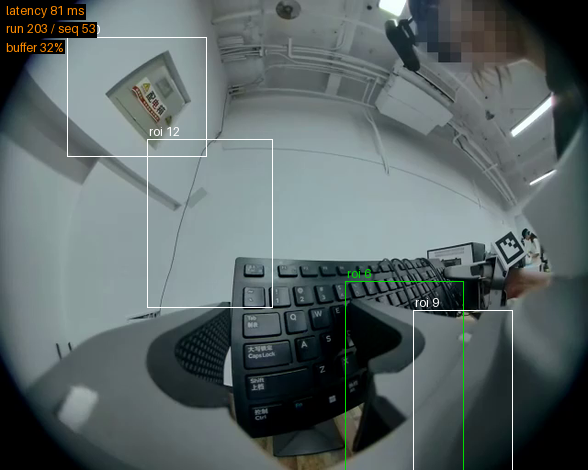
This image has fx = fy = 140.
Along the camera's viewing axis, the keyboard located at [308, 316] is eight centimetres out.
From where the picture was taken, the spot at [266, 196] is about thirty-three centimetres away.
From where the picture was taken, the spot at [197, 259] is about twenty-eight centimetres away.
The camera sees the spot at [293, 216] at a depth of thirty-three centimetres.
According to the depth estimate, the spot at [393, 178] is forty-three centimetres from the camera.
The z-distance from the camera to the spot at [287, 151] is thirty-five centimetres.
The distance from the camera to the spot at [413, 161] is forty-eight centimetres.
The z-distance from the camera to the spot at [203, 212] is thirty centimetres.
